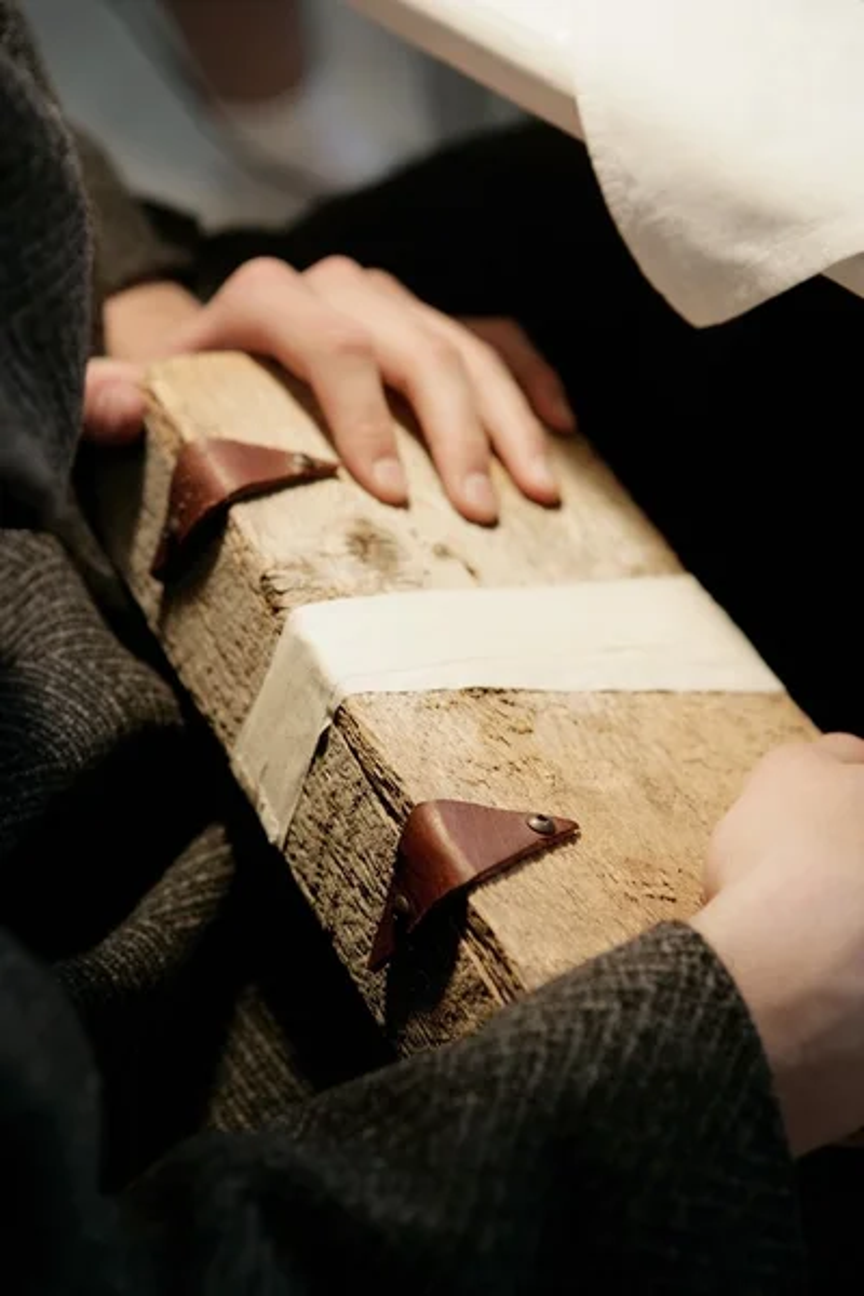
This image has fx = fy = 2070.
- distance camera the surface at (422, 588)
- 0.652m
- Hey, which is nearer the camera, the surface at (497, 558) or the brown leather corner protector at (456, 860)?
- the brown leather corner protector at (456, 860)
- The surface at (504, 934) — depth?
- 0.559m
